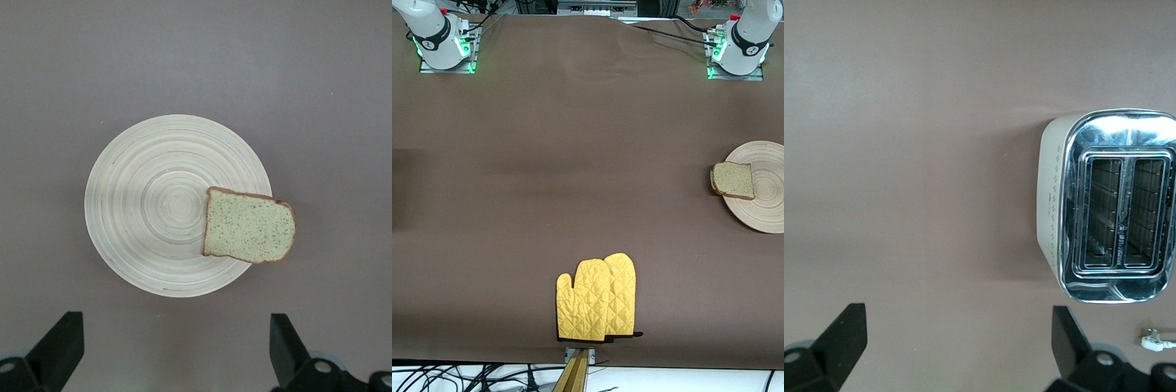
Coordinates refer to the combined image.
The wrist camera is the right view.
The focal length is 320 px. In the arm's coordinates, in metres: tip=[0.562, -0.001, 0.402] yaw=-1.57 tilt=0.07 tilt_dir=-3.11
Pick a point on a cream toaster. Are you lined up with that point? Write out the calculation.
Cream toaster: pixel (1119, 204)
Going straight down, the gripper lands at: (974, 188)
Error right in the picture ≈ 0.182 m
Error up in the picture ≈ 0.007 m (measured in the arm's xy plane; from this camera angle, the point appears below the landing spot)
Picture right, in the arm's axes = (cos(yaw), sin(yaw)) = (cos(-1.57), sin(-1.57)) = (0.001, -1.000)
Picture up, in the arm's axes = (-sin(yaw), cos(yaw)) = (1.000, 0.001)
Move = error right × picture right + error up × picture up = 0.182 × (0.001, -1.000) + 0.007 × (1.000, 0.001) = (0.007, -0.182) m
New position = tip + move = (0.562, -0.001) + (0.007, -0.182) = (0.569, -0.183) m
Length of the move = √(0.007² + (-0.182)²) = 0.182 m
Lined up (within 0.02 m)? 0.182 ≥ 0.02, so no
